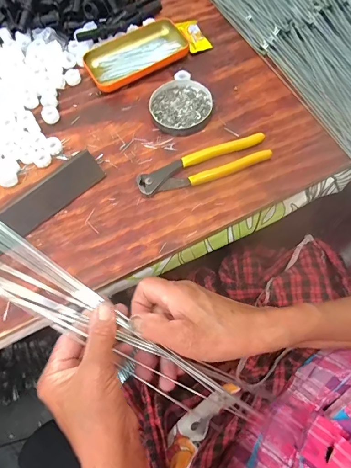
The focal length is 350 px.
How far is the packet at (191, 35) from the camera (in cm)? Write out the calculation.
Opposite edges: (186, 21), (202, 52)
Real size parallel to the image plane ≈ 5.2 cm
Size in pixels = √((202 - 186)² + (52 - 21)²) = 35 px
Depth = focal length · real size / size in pixels = 350 · 5.2 / 35 = 52.0 cm
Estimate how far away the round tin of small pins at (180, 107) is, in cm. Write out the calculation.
Opposite edges: (148, 107), (213, 107)
Real size parallel to the image plane ≈ 8.7 cm
Size in pixels = 213 - 148 = 65 px
Depth = focal length · real size / size in pixels = 350 · 8.7 / 65 = 46.8 cm
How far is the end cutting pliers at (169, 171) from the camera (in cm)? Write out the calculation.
Opposite edges: (136, 180), (263, 140)
Real size parallel to the image plane ≈ 16.3 cm
Size in pixels = √((263 - 136)² + (180 - 140)²) = 133 px
Depth = focal length · real size / size in pixels = 350 · 16.3 / 133 = 42.9 cm
